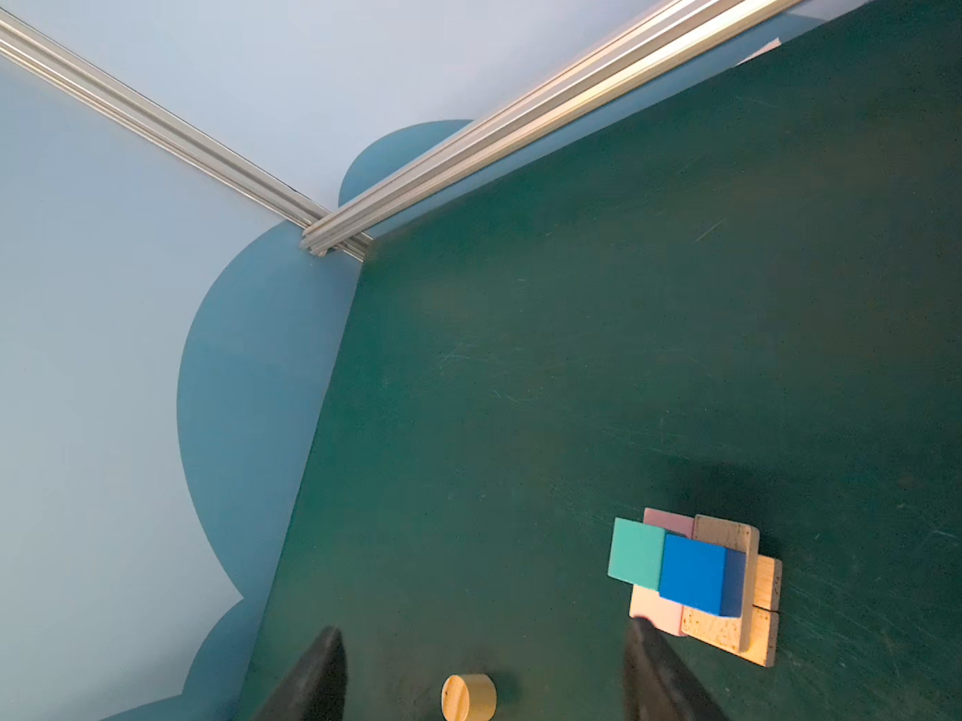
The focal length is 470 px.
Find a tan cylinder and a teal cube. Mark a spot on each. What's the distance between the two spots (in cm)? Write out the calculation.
Tan cylinder: at (468, 692), depth ~ 34.1 cm
Teal cube: at (640, 541), depth ~ 25.4 cm
Difference in the image plane ~ 16.0 cm
Depth difference = 34.1 - 25.4 = 8.7 cm
Distance = sqrt(difference in the image plane**2 + depth difference**2) = sqrt(16.0**2 + 8.7**2) = 18.2 cm
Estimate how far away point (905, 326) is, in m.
0.246
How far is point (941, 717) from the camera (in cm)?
19.8
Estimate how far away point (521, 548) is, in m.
0.380
